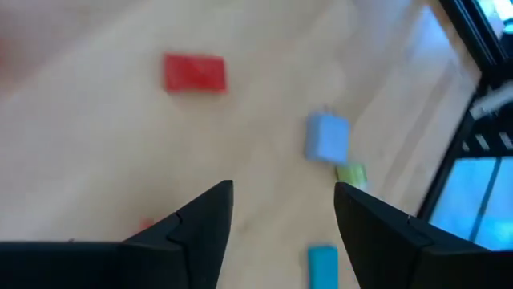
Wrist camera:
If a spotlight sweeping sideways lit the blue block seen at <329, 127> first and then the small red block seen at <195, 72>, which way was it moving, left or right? left
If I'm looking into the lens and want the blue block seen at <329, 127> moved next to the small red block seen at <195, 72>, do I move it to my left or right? right
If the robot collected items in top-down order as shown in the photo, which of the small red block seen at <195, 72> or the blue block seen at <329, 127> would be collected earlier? the small red block
